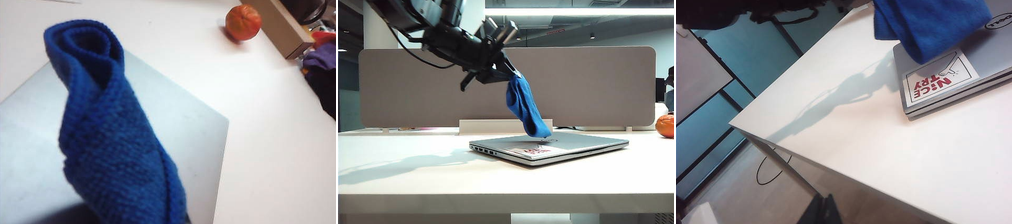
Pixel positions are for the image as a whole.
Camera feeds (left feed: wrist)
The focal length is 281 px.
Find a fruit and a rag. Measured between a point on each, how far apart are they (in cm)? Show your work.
Fruit: at (243, 21), depth ≈ 59.8 cm
Rag: at (111, 144), depth ≈ 9.7 cm
Difference in the image plane ≈ 23.1 cm
Depth difference = 59.8 − 9.7 = 50.1 cm
Total distance = √(difference in the image plane² + depth difference²) = √(23.1² + 50.1²) = 55.2 cm
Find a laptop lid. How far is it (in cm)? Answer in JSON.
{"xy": [194, 125], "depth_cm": 36.8}
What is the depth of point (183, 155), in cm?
32.5
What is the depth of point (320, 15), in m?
0.888
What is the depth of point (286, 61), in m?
0.752
